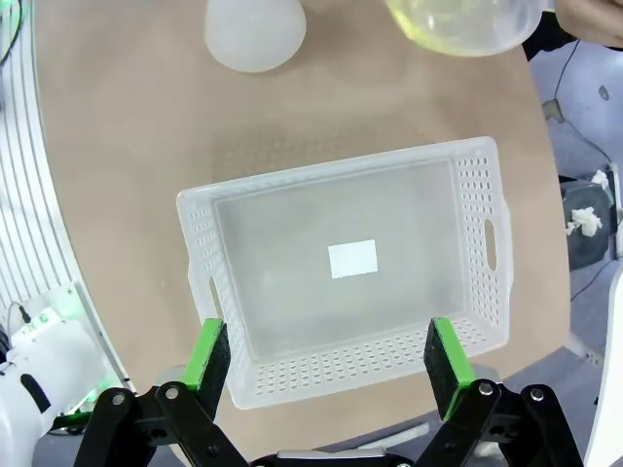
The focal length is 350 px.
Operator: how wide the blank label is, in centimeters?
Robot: about 3.4 centimeters
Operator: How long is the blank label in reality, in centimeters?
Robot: about 5.0 centimeters
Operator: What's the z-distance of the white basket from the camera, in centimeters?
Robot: about 38.6 centimeters
